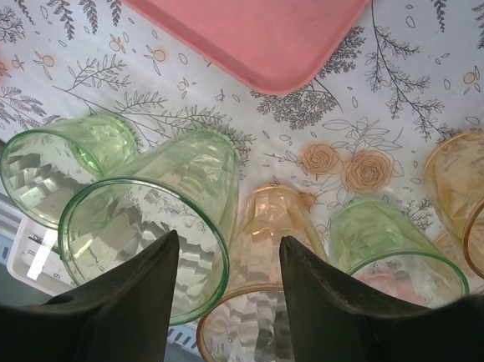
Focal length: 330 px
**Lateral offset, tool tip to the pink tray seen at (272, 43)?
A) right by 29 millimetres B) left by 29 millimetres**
A

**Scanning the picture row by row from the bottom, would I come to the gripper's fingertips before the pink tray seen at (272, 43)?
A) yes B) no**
A

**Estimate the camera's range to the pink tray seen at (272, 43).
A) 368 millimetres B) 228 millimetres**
B

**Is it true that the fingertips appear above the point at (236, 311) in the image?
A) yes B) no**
A

